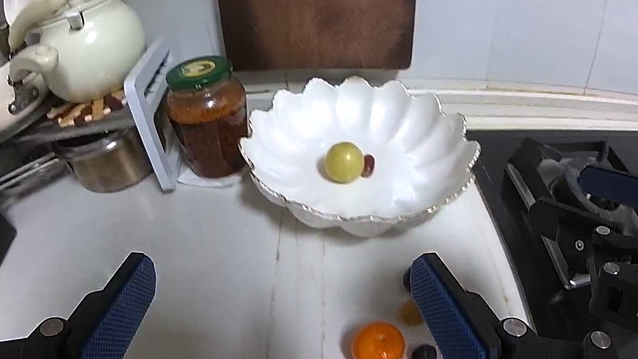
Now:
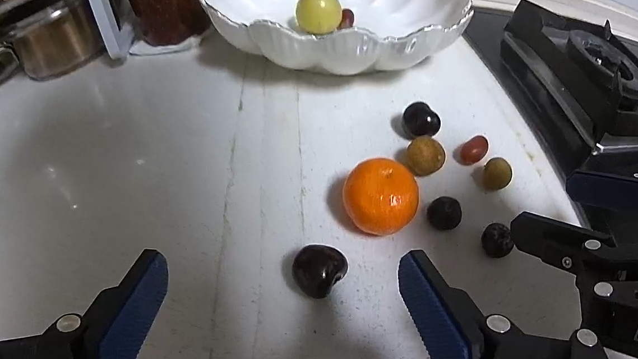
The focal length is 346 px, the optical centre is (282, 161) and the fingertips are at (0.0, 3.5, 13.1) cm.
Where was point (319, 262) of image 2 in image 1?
out of view
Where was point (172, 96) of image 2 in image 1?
[220, 238]
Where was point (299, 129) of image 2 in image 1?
[324, 283]
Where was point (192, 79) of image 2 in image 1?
[235, 222]
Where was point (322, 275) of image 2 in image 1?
out of view
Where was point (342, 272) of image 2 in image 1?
out of view
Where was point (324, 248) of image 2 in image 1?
out of view
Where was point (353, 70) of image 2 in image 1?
[369, 235]
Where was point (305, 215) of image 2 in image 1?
[324, 354]
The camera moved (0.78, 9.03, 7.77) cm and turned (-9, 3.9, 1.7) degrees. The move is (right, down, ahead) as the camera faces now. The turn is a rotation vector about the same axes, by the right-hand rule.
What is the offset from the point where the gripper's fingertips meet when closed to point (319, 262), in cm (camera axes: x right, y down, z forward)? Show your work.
Match in image 1: out of view, so can't triangulate
Depth by eye ~ 16.7 cm
Right of the camera ~ 1.9 cm
Down from the camera ~ 5.0 cm
Offset = (right, down, depth) - fingertips = (1.9, 5.0, 16.7) - (0.0, 3.5, 13.1) = (1.9, 1.5, 3.6) cm
Between the fingers? no
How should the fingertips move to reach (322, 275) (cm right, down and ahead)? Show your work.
Match in image 1: out of view, so can't triangulate
Depth by eye ~ 16.3 cm
Right of the camera ~ 2.0 cm
Down from the camera ~ 5.6 cm
Offset = (right, down, depth) - fingertips = (2.0, 5.6, 16.3) - (0.0, 3.5, 13.1) = (2.0, 2.1, 3.2) cm
Between the fingers? no
